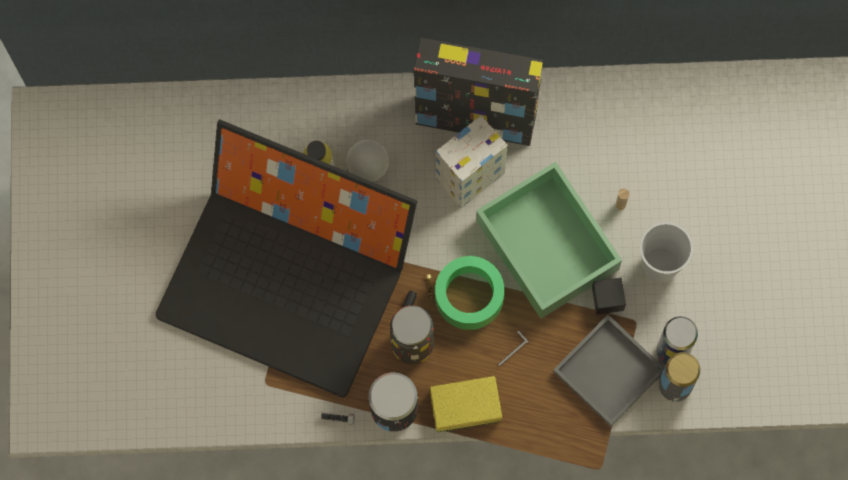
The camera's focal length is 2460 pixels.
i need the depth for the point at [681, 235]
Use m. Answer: 3.82
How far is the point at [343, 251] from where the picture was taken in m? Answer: 3.90
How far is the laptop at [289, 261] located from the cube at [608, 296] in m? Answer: 0.51
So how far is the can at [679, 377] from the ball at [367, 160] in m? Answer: 0.60
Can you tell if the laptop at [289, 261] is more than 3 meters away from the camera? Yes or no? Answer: yes
